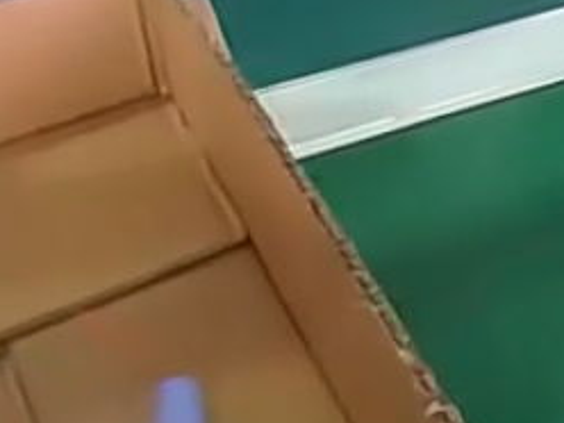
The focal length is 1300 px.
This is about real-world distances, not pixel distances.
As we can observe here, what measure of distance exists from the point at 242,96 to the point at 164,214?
0.251ft

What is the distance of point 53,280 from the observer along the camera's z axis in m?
0.526

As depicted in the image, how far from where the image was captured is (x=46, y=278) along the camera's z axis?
1.724 ft

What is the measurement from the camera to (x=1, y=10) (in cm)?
53.1

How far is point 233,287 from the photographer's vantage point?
1.684 ft

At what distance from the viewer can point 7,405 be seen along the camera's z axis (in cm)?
49.3

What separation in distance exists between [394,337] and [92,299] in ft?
0.514

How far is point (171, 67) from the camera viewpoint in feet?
1.866

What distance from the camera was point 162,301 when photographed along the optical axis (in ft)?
1.693

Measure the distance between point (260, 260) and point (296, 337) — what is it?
3.8cm

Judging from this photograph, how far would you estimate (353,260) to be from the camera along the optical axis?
0.429 m

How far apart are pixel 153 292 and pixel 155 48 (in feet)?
0.361

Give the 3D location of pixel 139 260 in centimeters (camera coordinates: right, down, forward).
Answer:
(-5.5, 1.9, 52.8)

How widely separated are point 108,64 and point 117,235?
0.245 ft

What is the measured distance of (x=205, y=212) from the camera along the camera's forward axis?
0.536 m

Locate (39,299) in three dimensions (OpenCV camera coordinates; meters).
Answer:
(-0.091, 0.034, 0.521)

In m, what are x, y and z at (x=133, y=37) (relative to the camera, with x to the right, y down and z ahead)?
(-0.060, -0.072, 0.557)
